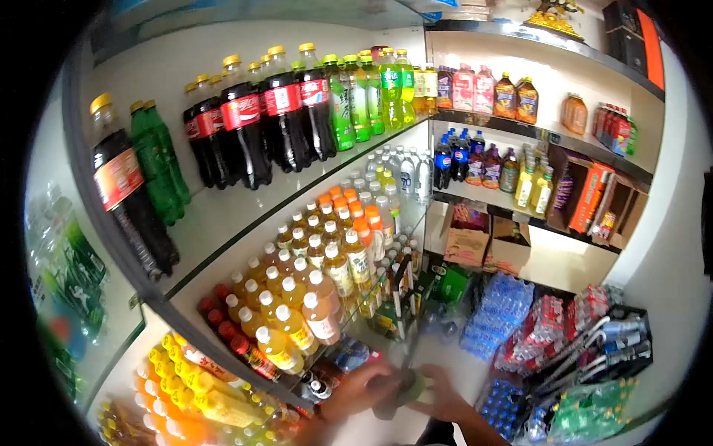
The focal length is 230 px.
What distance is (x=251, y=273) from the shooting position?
559 mm

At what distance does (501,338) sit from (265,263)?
4.735 ft

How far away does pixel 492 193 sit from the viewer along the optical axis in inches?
43.84

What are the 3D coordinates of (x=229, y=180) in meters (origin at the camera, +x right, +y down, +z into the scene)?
(-0.289, -0.086, 0.385)

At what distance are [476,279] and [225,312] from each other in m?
1.837

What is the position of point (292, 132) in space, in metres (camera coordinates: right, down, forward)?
(-0.144, -0.164, 0.366)

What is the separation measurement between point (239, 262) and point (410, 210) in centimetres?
79.3

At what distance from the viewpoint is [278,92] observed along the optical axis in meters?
0.310

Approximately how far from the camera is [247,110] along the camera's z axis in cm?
28.2

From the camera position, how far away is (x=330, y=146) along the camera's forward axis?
1.411 feet

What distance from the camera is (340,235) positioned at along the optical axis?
65.8cm

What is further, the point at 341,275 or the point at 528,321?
the point at 528,321

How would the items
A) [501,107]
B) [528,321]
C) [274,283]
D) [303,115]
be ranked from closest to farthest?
[303,115]
[274,283]
[501,107]
[528,321]

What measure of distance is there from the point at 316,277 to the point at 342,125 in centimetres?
34.6

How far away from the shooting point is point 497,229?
1169 mm

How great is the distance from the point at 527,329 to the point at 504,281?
0.455 m

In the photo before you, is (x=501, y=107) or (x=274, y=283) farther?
(x=501, y=107)

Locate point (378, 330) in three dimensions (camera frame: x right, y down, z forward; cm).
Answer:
(3.2, 72.0, 142.6)

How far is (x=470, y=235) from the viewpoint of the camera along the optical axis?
1211mm

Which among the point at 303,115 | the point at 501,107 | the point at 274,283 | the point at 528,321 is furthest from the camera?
the point at 528,321

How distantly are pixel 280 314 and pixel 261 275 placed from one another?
17.4 centimetres

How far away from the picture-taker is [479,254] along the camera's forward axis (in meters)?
1.232

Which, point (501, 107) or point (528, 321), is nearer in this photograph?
point (501, 107)
